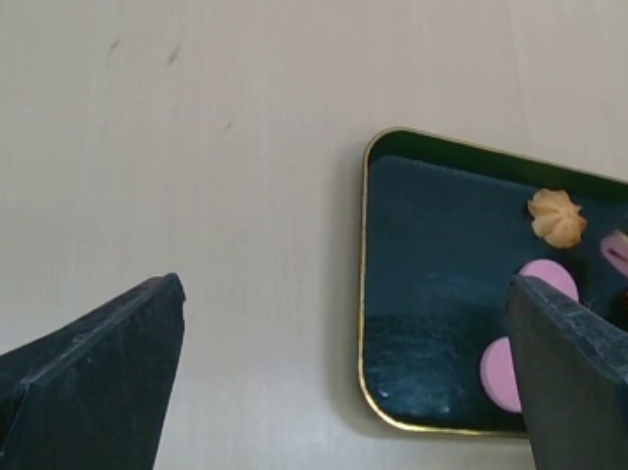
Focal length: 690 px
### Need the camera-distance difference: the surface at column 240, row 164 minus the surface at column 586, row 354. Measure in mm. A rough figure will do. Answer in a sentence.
Relative to the surface at column 586, row 354, the surface at column 240, row 164 is further back by 313 millimeters.

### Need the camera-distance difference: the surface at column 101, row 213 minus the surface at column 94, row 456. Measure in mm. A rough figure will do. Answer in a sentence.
Relative to the surface at column 94, row 456, the surface at column 101, row 213 is further back by 267 millimeters.

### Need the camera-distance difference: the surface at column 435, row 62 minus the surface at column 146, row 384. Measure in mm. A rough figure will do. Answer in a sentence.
Relative to the surface at column 146, row 384, the surface at column 435, row 62 is further back by 354 millimeters.

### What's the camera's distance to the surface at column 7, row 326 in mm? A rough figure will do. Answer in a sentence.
From the lens, the surface at column 7, row 326 is about 340 millimeters away.

